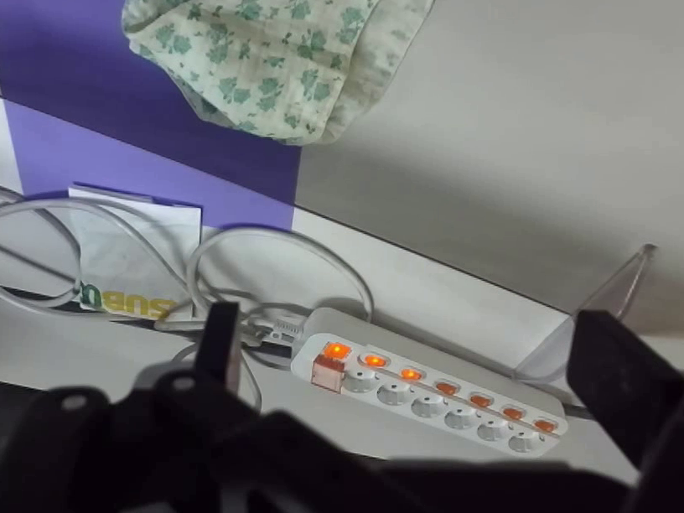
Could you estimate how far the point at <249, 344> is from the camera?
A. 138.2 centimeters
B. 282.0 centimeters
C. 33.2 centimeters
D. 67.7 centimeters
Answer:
D. 67.7 centimeters
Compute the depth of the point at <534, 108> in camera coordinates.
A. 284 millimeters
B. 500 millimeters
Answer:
B. 500 millimeters
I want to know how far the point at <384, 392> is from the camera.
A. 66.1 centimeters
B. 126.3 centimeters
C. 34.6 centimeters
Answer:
A. 66.1 centimeters
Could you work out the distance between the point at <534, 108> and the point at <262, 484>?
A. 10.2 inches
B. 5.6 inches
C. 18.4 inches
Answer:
C. 18.4 inches
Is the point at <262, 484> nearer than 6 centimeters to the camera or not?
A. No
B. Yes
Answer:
A. No
